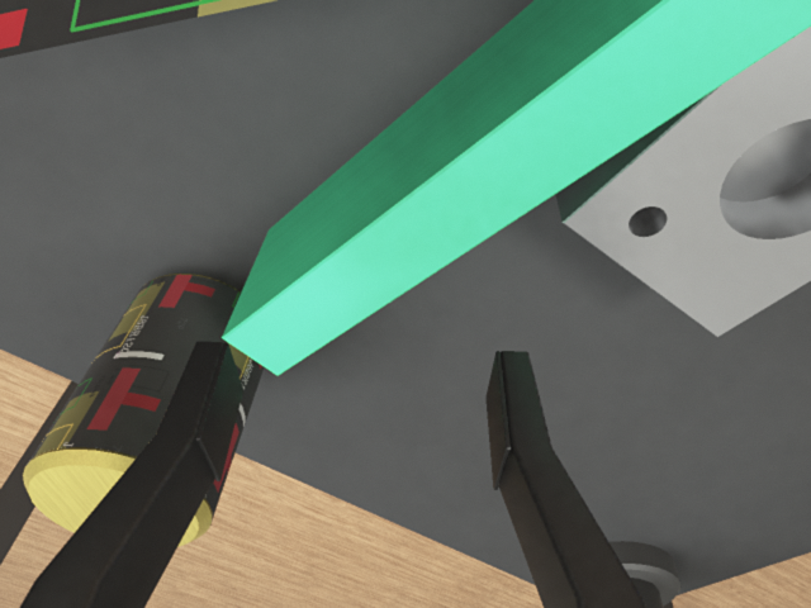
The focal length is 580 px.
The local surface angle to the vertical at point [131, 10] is 30 deg.
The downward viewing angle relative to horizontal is 48 deg.
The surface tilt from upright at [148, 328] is 0 deg.
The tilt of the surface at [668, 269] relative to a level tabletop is 0 deg.
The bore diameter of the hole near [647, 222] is 0.012 m.
